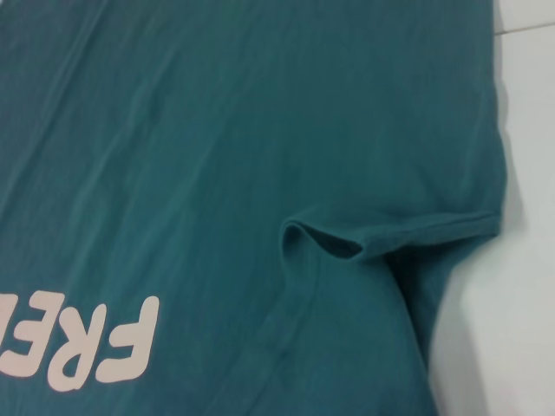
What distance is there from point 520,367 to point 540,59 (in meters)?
0.166

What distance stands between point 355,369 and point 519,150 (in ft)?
0.445

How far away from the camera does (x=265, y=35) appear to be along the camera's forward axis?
1.288 feet

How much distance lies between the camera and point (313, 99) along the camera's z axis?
33.8 cm

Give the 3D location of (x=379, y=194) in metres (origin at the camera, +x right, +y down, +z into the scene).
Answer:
(0.051, -0.009, 0.279)

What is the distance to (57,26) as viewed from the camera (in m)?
0.533

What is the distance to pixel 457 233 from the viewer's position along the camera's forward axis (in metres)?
0.229

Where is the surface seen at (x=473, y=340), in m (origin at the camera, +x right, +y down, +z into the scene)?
(0.082, 0.055, 0.226)

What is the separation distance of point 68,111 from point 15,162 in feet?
0.195

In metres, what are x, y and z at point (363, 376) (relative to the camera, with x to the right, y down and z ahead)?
(0.034, 0.070, 0.222)

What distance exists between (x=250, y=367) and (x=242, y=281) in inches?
1.90

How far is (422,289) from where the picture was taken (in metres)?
0.241

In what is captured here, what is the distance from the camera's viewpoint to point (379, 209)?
0.273 meters

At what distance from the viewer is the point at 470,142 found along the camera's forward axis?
27.4 centimetres

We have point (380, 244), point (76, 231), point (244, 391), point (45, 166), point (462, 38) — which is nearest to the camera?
point (380, 244)

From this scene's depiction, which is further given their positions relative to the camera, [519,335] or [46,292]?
[46,292]

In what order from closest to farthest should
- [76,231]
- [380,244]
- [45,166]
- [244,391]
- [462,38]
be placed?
[380,244]
[244,391]
[462,38]
[76,231]
[45,166]

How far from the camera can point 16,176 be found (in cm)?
42.3

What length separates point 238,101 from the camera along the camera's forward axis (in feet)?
1.197

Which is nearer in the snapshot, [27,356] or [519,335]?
[519,335]

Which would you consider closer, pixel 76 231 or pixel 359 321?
pixel 359 321

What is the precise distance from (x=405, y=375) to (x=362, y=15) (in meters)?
0.250

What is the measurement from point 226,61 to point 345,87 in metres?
0.109
